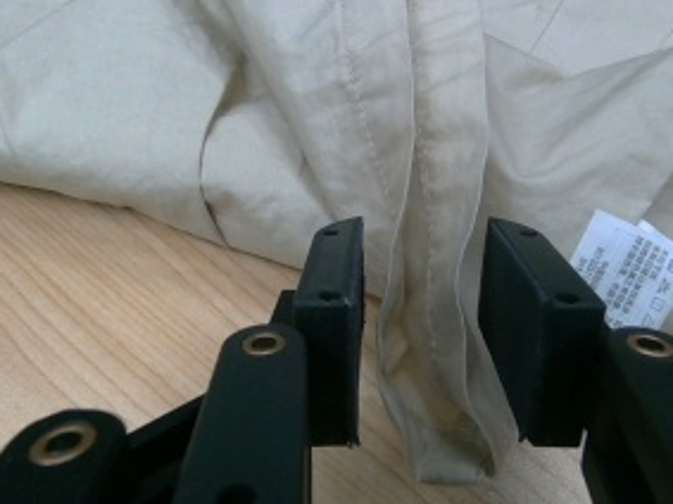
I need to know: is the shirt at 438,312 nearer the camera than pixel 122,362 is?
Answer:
Yes.
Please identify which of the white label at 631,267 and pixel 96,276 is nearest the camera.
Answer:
white label at 631,267
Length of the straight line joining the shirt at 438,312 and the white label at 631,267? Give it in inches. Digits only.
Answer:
1.6
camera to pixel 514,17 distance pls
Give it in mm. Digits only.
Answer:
199
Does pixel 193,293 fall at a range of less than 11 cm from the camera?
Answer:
No.
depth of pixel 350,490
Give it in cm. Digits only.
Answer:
11.8
